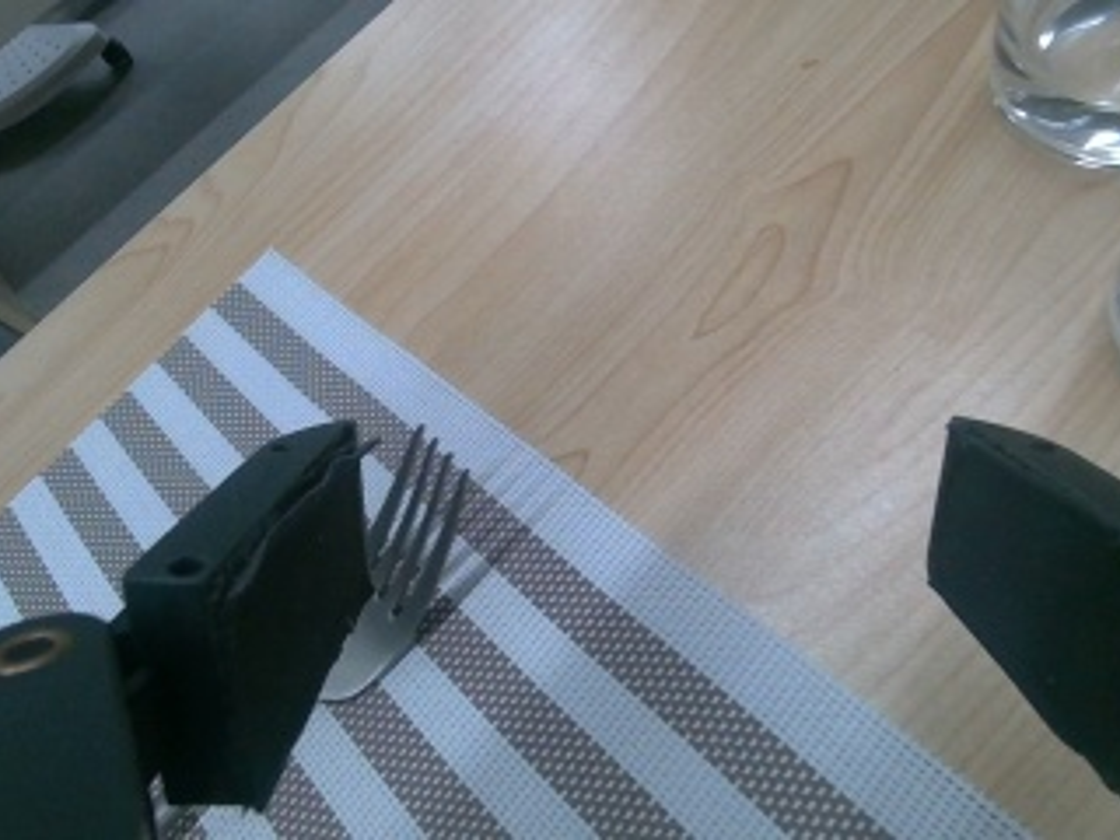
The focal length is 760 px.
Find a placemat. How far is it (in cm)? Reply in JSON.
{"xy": [596, 708], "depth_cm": 14.5}
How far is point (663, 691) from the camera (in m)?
0.143
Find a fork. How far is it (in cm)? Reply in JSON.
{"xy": [411, 540], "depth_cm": 17.3}
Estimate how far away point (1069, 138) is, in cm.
16.9
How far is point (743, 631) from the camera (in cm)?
14.4
